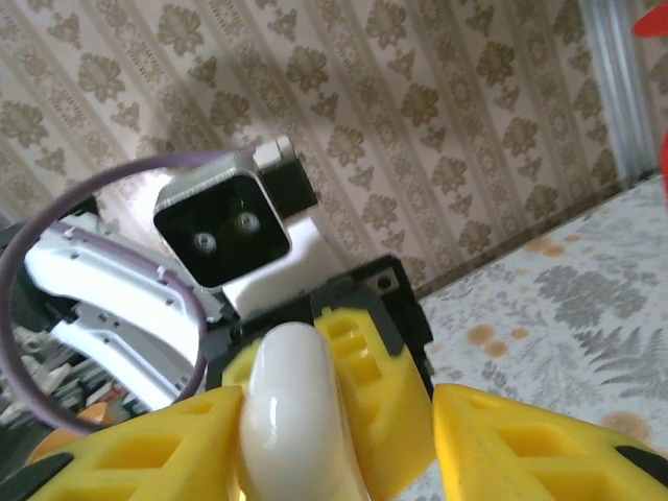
How much extra depth does the point at (0, 347) have over the point at (408, 365)? Report lengths in centimetres. Digits only.
4.8

